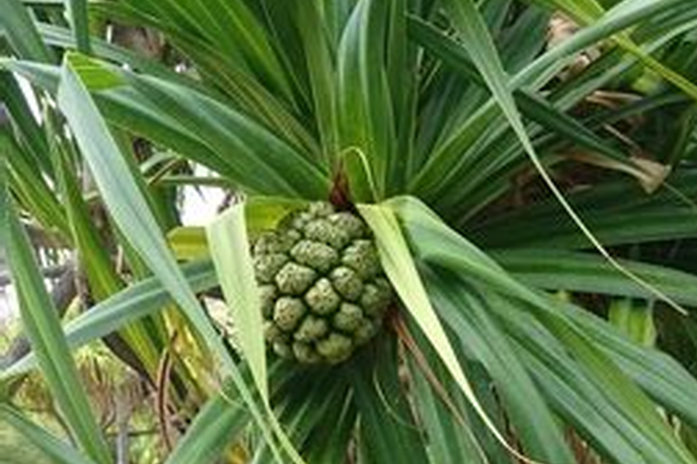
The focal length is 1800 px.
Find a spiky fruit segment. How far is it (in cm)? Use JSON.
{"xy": [322, 285], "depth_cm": 211.2}
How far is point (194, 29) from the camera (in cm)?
216.8
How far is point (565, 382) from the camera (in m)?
2.092
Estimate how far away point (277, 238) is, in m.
2.143
